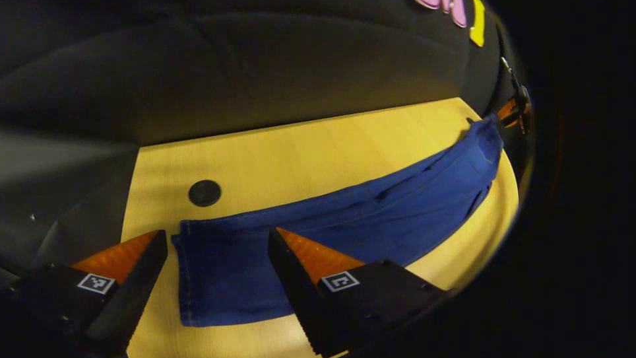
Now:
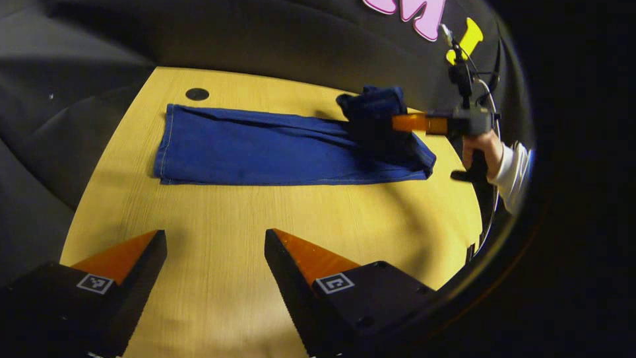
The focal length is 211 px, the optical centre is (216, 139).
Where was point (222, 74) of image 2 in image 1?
[228, 139]
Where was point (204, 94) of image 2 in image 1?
[215, 190]
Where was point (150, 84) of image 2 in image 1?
[137, 181]
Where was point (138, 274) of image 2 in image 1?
on the gripper
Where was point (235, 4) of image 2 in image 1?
[213, 40]
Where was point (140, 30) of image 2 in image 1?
[87, 117]
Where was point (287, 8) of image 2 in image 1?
[306, 24]
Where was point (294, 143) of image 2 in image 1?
[356, 240]
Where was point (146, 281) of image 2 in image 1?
on the gripper
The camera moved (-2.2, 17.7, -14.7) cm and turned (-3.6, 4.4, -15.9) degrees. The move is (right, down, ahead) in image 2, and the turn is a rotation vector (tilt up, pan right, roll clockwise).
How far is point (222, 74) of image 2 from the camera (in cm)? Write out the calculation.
Same point in image 1: (228, 139)
Lens distortion: too large to triangulate
Depth by eye: about 55.4 cm
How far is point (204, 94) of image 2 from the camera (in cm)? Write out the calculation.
Same point in image 1: (215, 190)
Lens distortion: too large to triangulate
Depth by eye: about 48.3 cm
